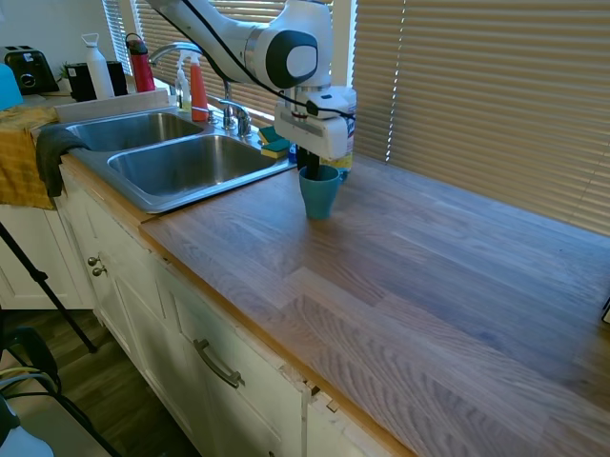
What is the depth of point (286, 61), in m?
0.56
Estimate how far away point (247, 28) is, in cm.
58.0
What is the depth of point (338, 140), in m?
0.66
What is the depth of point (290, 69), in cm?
56.7
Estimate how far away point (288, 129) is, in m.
0.76
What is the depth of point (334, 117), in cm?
65.8
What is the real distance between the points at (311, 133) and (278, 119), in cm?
11.4
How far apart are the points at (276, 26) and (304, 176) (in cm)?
30.7
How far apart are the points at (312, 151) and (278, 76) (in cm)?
19.1
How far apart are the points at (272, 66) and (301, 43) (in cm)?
5.7
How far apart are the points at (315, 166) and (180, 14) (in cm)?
35.6
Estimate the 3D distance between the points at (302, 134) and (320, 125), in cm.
7.3
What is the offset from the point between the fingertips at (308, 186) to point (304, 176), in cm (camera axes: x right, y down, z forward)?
-0.8, -1.9, -1.3
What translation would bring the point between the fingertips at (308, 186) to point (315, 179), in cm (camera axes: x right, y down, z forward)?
1.4, -1.2, -1.7
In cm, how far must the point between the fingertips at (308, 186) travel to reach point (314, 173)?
3.9
